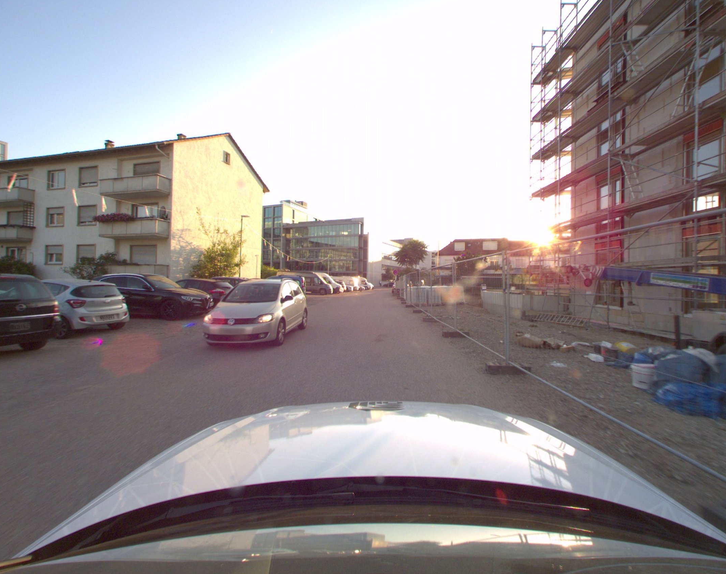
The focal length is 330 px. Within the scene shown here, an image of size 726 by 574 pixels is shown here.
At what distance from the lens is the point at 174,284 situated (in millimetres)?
13350

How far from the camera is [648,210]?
1112 centimetres

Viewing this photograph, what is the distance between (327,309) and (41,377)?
13179mm

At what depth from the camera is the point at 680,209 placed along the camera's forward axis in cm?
996

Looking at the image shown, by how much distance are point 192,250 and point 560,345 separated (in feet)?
75.3

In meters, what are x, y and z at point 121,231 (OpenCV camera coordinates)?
(-15.42, -3.48, 21.37)

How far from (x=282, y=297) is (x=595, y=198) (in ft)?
45.4

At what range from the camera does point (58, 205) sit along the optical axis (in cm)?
2449

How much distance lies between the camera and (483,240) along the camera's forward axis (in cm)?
5307

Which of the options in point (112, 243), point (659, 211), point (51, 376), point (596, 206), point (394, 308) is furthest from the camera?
point (112, 243)

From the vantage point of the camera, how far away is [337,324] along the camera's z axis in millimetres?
11432

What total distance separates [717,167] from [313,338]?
39.4 feet

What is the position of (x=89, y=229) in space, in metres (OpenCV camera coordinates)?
(-19.18, -4.04, 23.56)

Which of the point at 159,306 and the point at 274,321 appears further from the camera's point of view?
the point at 159,306

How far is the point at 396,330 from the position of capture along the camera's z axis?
9.86 metres

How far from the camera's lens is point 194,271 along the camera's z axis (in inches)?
877

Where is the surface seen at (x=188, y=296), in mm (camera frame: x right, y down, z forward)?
(-6175, 334, 11868)

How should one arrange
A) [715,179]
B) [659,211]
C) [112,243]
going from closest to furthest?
1. [715,179]
2. [659,211]
3. [112,243]

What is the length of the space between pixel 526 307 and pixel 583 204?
532cm

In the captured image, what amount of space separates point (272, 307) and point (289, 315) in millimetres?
849

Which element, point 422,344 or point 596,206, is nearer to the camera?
point 422,344

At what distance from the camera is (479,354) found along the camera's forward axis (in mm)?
6660
